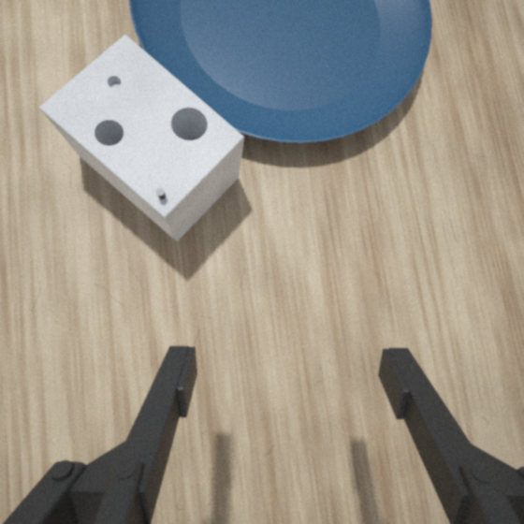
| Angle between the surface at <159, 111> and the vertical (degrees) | 90 |
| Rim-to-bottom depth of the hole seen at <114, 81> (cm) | 0.5 |
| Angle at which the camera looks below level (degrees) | 78 |
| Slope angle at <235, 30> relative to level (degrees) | 0 |
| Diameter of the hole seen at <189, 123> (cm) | 2.0 |
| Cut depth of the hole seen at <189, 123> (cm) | 3.2 |
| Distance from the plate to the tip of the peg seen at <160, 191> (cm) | 0.7 |
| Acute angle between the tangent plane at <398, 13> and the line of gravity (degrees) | 68 |
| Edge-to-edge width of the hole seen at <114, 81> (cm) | 0.8 |
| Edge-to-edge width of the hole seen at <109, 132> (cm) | 1.5 |
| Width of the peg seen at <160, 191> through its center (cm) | 0.4 |
